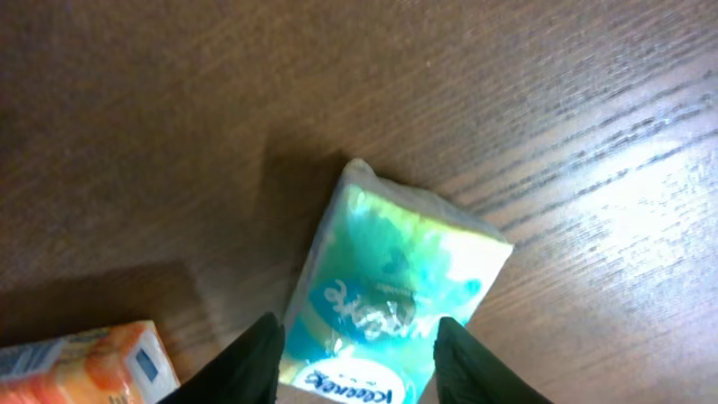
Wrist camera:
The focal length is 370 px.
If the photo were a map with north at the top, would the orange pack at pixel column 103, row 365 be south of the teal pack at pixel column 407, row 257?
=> Yes.
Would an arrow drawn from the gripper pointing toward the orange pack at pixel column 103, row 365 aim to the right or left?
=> Left.
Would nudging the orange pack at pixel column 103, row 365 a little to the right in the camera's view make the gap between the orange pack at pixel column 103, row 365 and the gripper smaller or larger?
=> Smaller.
